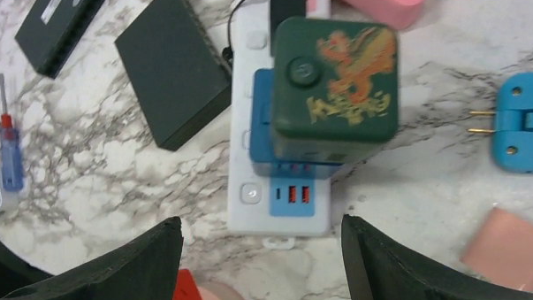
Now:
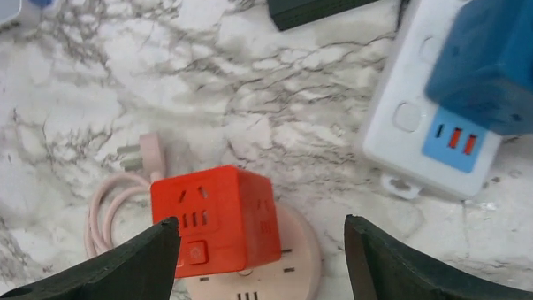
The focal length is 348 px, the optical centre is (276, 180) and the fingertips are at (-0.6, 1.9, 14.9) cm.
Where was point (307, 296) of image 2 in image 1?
out of view
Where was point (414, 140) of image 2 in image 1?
[261, 208]
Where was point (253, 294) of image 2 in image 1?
out of view
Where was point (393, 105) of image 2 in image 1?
[237, 189]
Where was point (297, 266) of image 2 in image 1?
out of view
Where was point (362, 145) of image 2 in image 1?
[227, 226]
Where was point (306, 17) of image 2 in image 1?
[187, 135]
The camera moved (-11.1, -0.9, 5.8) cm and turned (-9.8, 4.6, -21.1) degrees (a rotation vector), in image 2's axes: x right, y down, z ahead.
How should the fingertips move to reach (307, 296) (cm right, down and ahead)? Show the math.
Same point in image 1: out of view, so can't triangulate
Depth ≈ 22.9 cm
Right of the camera = (x − centre x) × depth / focal length = (307 − 276) × 22.9 / 348 = 2.0 cm
Down from the camera = (y − centre y) × depth / focal length = (296 − 180) × 22.9 / 348 = 7.6 cm
From the fingertips = (right, down, depth) − fingertips = (2.0, 7.6, 22.9) − (-0.6, 1.9, 14.9) = (2.6, 5.7, 8.0) cm
If I closed now, would that point be between the fingertips? no
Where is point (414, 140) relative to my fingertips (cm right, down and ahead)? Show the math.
Same point in image 1: (261, 208)
Lens distortion: small
Without the rotation = (261, 208) rotated by (9.8, -4.6, 21.1) degrees = (235, 137)
Disparity in x = 235 − 414 = -179 px
Pixels from centre = 235 − 276 = -41 px
Depth = (focal length × move right − pixels from centre × move ahead) / disparity = (348 × (-11.1) − (-41) × 5.8) / (-179) = (-3862.8 − (-237.8)) / (-179) = -3625 / (-179) = 20.3 cm
Right of the camera = (x − centre x) × depth / focal length = (414 − 276) × 20.3 / 348 = 8.1 cm
Down from the camera = (y − centre y) × depth / focal length = (140 − 180) × 20.3 / 348 = -2.3 cm
From the fingertips = (right, down, depth) − fingertips = (8.1, -2.3, 20.3) − (-0.6, 1.9, 14.9) = (8.7, -4.2, 5.4) cm
If I closed now, would that point be between the fingertips? no
